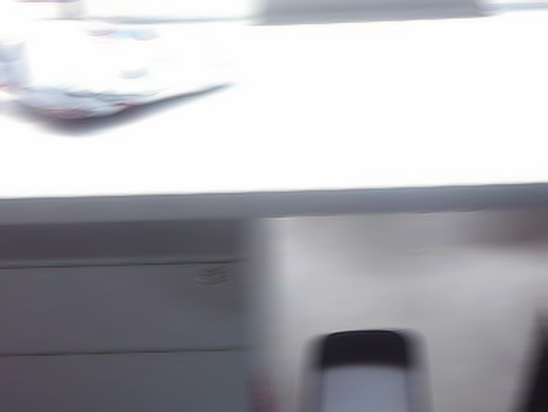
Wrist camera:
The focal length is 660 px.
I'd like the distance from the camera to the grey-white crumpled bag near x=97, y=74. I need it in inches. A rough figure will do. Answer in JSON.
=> {"estimate_in": 28}
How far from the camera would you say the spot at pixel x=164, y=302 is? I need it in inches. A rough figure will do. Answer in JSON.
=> {"estimate_in": 30}
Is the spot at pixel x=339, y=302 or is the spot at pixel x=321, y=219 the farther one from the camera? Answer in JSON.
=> {"estimate": "spot at pixel x=321, y=219"}
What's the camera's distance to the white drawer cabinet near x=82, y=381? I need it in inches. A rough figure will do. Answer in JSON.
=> {"estimate_in": 33}
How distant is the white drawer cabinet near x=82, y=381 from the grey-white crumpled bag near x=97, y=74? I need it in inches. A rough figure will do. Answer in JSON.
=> {"estimate_in": 15}
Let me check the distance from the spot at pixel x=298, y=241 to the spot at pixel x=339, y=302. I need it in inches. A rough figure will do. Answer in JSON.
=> {"estimate_in": 13}
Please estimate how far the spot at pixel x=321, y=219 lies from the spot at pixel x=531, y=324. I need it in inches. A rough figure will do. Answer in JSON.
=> {"estimate_in": 30}
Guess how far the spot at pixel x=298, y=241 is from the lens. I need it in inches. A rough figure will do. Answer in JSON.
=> {"estimate_in": 79}
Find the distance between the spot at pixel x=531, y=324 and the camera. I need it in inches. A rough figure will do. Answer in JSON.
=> {"estimate_in": 63}
